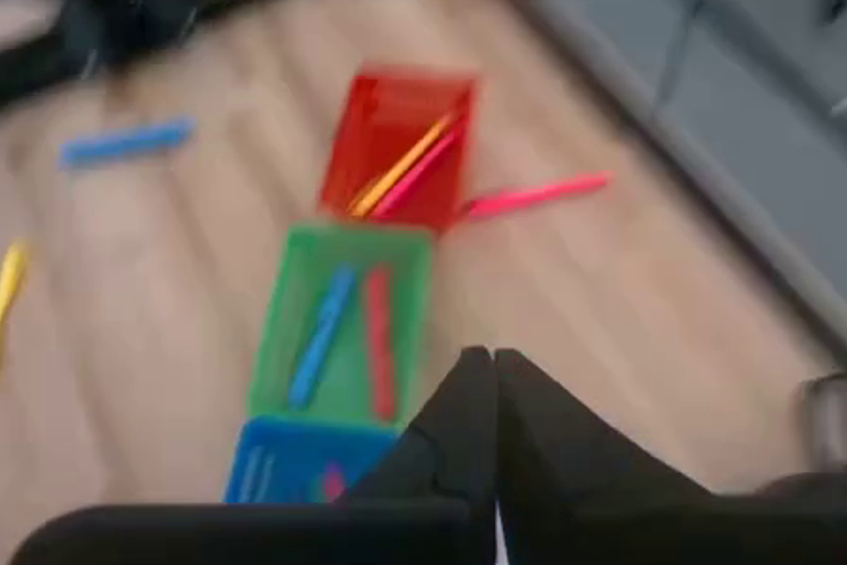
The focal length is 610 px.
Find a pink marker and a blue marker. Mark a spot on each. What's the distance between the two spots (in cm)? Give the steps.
Pink marker: pixel (511, 201), depth: about 54.4 cm
Blue marker: pixel (121, 144), depth: about 58.7 cm
Gap across the image: about 37.4 cm
Depth gap = 58.7 - 54.4 = 4.3 cm
Total distance = sqrt(gap across the image^2 + depth gap^2) = sqrt(37.4^2 + 4.3^2) = 37.6 cm
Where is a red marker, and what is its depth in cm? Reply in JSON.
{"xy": [377, 280], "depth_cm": 51.0}
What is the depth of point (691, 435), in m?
0.46
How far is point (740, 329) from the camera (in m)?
0.49
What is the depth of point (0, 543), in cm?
44.5
